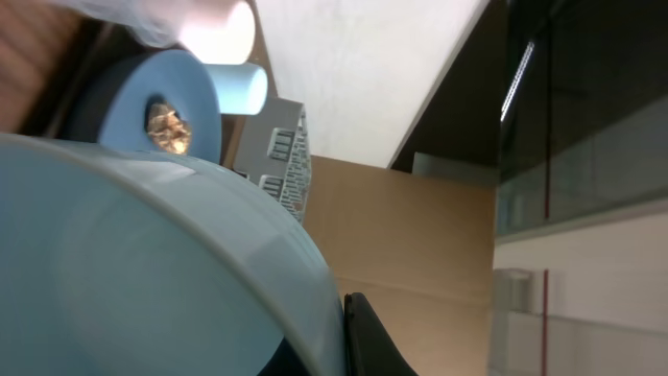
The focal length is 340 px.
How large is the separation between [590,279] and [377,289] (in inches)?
73.24

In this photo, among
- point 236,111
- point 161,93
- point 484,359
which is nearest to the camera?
point 161,93

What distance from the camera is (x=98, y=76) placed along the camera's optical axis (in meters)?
0.236

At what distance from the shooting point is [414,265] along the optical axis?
3.754 ft

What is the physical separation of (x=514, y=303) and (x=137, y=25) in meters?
3.851

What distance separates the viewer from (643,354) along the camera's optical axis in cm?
186.8

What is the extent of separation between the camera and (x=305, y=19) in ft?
1.945

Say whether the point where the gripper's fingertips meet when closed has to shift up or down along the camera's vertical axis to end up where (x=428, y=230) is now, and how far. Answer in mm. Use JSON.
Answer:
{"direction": "down", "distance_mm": 111}

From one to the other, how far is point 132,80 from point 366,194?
3.352ft

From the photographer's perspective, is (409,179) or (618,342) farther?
(618,342)

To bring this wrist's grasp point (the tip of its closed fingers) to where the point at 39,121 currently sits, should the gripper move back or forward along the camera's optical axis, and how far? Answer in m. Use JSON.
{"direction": "forward", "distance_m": 0.126}

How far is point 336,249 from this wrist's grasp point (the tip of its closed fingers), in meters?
1.070

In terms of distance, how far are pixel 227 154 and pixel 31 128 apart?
36.0 cm

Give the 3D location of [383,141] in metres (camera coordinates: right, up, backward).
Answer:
(0.145, 0.145, -1.040)

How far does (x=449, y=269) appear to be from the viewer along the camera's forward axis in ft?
3.751

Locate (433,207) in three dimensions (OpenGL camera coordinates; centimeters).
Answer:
(34.7, -6.6, -120.8)

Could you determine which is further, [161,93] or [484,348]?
[484,348]

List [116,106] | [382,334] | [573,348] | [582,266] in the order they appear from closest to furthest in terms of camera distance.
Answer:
[382,334] → [116,106] → [582,266] → [573,348]

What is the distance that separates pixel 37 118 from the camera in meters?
0.220

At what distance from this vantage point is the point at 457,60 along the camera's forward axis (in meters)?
0.664

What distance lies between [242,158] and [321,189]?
0.600 m

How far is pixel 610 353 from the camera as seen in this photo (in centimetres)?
211.1

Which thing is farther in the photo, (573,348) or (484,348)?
(573,348)

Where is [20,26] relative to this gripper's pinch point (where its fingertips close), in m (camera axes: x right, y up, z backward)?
(-0.186, 0.130, -0.104)

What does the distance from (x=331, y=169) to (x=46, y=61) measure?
1.029 meters

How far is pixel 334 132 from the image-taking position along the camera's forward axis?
1032 millimetres

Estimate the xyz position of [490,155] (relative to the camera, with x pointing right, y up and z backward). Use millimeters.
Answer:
(535, 118, -1177)
